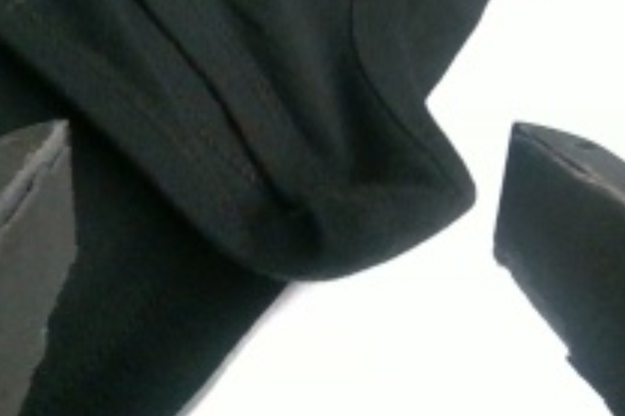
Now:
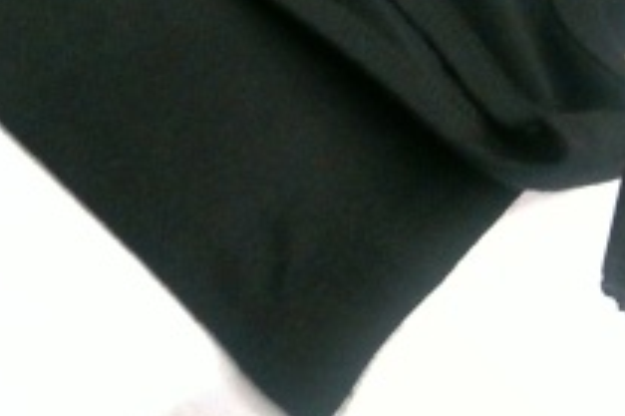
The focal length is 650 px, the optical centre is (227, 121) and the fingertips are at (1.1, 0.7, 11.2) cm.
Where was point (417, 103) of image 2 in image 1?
[170, 182]
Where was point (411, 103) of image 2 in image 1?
[165, 181]
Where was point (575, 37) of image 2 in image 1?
[372, 82]
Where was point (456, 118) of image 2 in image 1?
[217, 196]
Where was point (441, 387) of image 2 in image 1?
out of view
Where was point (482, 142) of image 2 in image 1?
[252, 221]
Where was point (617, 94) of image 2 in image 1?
[405, 154]
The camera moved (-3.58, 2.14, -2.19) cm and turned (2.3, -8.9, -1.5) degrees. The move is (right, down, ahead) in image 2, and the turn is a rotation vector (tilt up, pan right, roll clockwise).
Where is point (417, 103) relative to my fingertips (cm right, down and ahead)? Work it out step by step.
Same point in image 1: (170, 182)
Lens distortion: small
Without the rotation = (170, 182) rotated by (-2.3, 8.9, 1.5) degrees = (269, 208)
Shift in x = 269 − 417 = -148 px
Pixels from centre = 269 − 227 = 42 px
Depth = (focal length × move right − pixels from centre × move ahead) / shift = (650 × (-3.58) − 42 × (-2.19)) / (-148) = (-2327 − (-91.98)) / (-148) = -2235.02 / (-148) = 15.1 cm
Right of the camera = (x − centre x) × depth / focal length = (417 − 227) × 15.1 / 650 = 4.4 cm
Down from the camera = (y − centre y) × depth / focal length = (103 − 121) × 15.1 / 650 = -0.4 cm
Offset = (right, down, depth) − fingertips = (4.4, -0.4, 15.1) − (1.1, 0.7, 11.2) = (3.3, -1.1, 3.9) cm
If I closed now, would that point be between the fingertips? no
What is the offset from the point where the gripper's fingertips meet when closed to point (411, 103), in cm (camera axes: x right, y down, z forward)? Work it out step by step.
Same point in image 1: (165, 181)
Lens distortion: small
Without the rotation = (165, 181) rotated by (-2.3, 8.9, 1.5) degrees = (264, 207)
Shift in x = 264 − 411 = -147 px
Pixels from centre = 264 − 227 = 37 px
Depth = (focal length × move right − pixels from centre × move ahead) / shift = (650 × (-3.58) − 37 × (-2.19)) / (-147) = (-2327 − (-81.03)) / (-147) = -2245.97 / (-147) = 15.3 cm
Right of the camera = (x − centre x) × depth / focal length = (411 − 227) × 15.3 / 650 = 4.3 cm
Down from the camera = (y − centre y) × depth / focal length = (103 − 121) × 15.3 / 650 = -0.4 cm
Offset = (right, down, depth) − fingertips = (4.3, -0.4, 15.3) − (1.1, 0.7, 11.2) = (3.2, -1.1, 4.1) cm
If I closed now, would that point be between the fingertips? no
